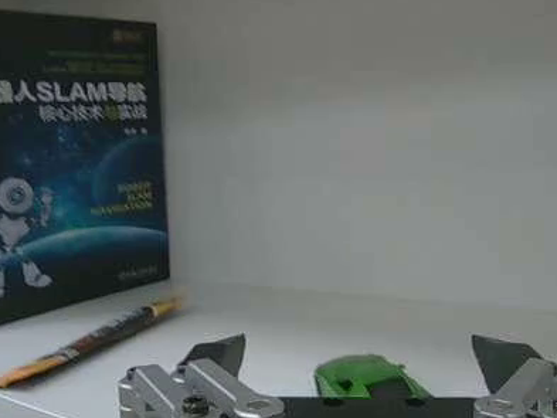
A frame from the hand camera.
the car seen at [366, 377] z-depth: 0.25 metres.
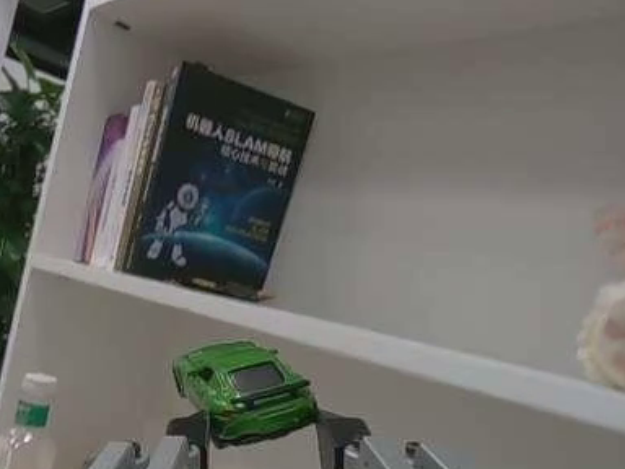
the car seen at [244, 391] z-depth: 0.21 metres.
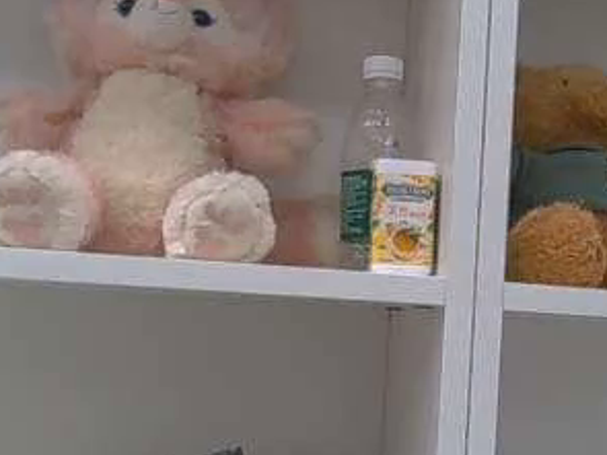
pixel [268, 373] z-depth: 0.73 metres.
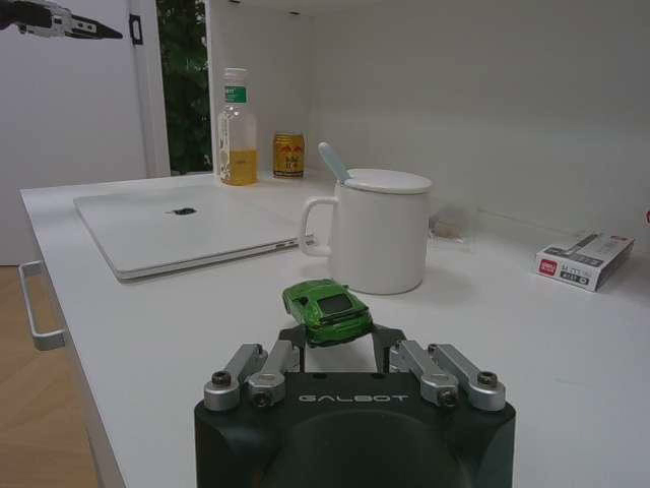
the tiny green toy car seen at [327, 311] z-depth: 0.21 metres.
